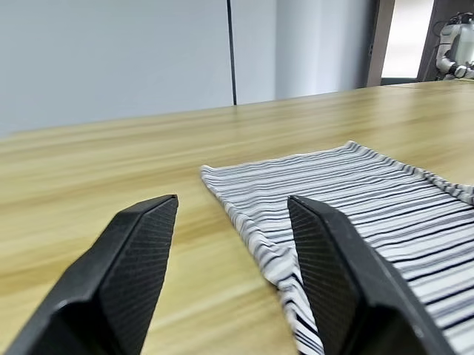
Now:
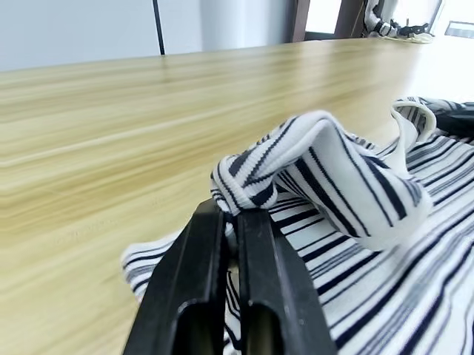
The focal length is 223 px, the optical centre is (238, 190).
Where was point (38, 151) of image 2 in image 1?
[150, 153]
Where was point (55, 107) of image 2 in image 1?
[161, 132]
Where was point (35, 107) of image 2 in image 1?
[150, 132]
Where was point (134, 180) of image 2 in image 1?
[196, 167]
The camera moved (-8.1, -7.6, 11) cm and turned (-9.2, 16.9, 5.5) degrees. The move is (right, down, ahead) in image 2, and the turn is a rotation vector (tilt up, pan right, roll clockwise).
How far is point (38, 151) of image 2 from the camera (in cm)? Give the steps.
Match in image 1: (150, 153)
Lens distortion: small
With the camera's turn undone = (150, 153) rotated by (9.2, -16.9, -5.5) degrees = (48, 118)
Shift in y = 118 - 151 = -33 px
Pixels from centre = 118 - 190 = -72 px
Depth = (focal length × move down - pixels from centre × move ahead) / shift = (223 × (-7.6) - (-72) × 11) / (-33) = (-1694.8 - (-792)) / (-33) = -902.8 / (-33) = 27.4 cm
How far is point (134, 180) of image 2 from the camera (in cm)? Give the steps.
Match in image 1: (196, 167)
Lens distortion: small
With the camera's turn undone = (196, 167) rotated by (9.2, -16.9, -5.5) degrees = (115, 133)
Shift in y = 133 - 180 = -47 px
Pixels from centre = 133 - 190 = -57 px
Depth = (focal length × move down - pixels from centre × move ahead) / shift = (223 × (-7.6) - (-57) × 11) / (-47) = (-1694.8 - (-627)) / (-47) = -1067.8 / (-47) = 22.7 cm
